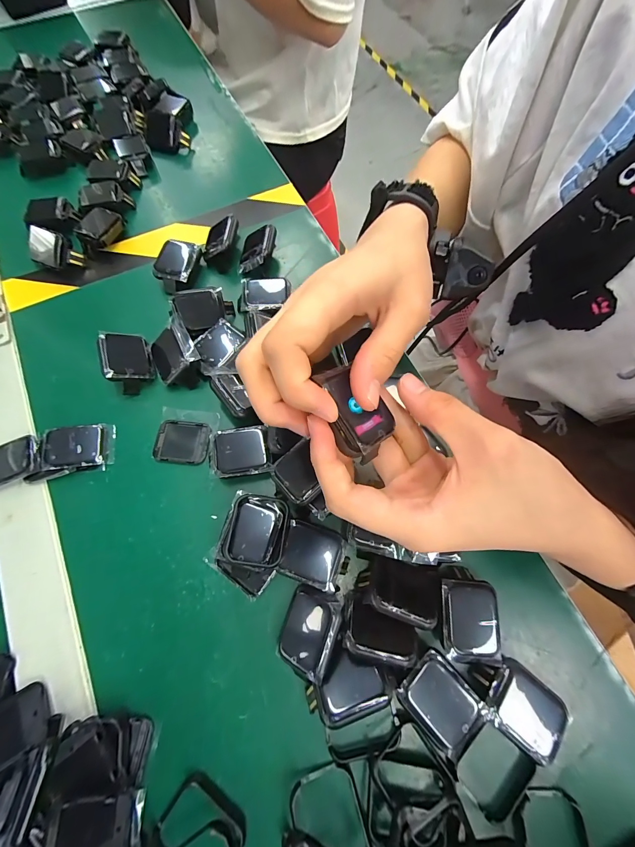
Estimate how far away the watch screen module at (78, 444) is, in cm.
23.7
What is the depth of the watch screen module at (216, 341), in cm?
25.8
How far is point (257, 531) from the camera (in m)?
0.202
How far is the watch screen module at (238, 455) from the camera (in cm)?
23.0
